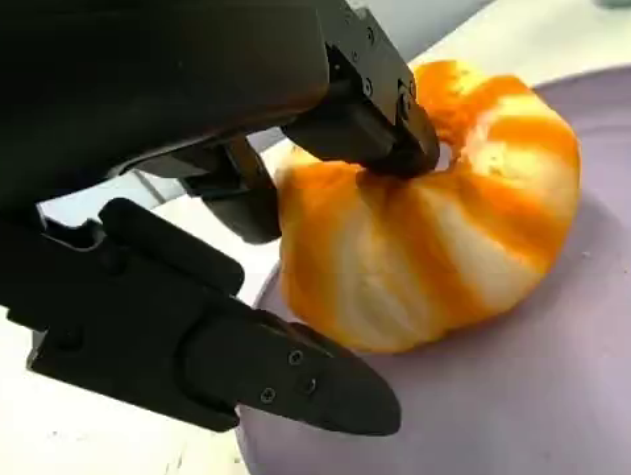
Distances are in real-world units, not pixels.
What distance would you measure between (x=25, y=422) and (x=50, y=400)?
17 mm

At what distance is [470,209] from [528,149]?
0.025 meters

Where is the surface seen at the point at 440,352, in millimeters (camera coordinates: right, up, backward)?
(39, -36, -162)

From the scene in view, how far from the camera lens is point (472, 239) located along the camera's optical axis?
0.133 metres

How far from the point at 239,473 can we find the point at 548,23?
1.023 feet

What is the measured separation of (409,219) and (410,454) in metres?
0.064

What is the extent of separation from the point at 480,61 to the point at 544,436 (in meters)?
0.268

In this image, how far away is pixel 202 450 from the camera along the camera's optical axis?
0.197 m

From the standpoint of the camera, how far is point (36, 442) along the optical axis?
270mm

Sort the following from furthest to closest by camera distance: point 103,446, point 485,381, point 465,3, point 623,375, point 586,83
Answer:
1. point 465,3
2. point 103,446
3. point 586,83
4. point 485,381
5. point 623,375

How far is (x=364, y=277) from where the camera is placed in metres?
0.139

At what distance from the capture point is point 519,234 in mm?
135

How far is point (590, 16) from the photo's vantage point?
0.294 metres

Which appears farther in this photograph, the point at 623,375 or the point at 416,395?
the point at 416,395

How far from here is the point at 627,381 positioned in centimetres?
12.3

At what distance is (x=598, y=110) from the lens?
0.623 ft

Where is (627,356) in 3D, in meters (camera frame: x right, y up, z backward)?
(0.079, -0.030, -0.128)

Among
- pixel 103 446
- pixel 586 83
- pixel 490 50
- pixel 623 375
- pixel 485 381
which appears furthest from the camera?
pixel 490 50

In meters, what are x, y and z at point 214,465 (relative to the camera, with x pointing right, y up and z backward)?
(-0.036, -0.082, -0.187)

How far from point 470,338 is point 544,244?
0.040m

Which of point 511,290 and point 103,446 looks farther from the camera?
point 103,446

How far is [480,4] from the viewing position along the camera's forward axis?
1.365 ft

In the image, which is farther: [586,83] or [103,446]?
[103,446]
